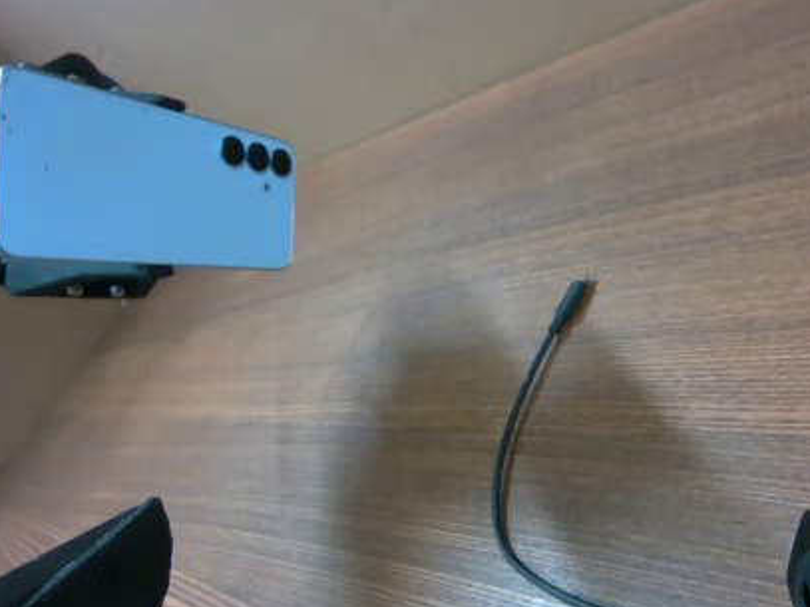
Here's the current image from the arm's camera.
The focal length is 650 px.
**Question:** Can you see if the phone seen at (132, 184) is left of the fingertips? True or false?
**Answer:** True

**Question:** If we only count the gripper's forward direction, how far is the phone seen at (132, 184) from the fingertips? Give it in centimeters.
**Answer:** 19.0 cm

